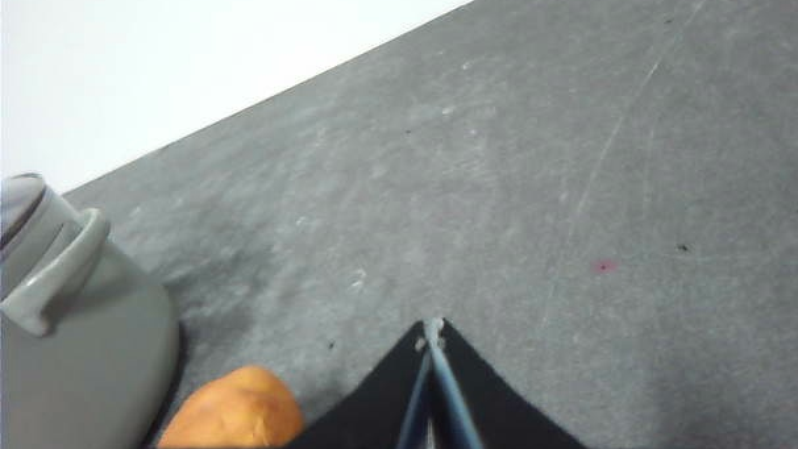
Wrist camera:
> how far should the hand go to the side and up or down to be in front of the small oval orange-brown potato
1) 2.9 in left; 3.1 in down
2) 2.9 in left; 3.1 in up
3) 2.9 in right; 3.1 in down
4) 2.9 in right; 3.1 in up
1
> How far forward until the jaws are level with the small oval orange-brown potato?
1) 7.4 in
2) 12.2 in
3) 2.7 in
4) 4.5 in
3
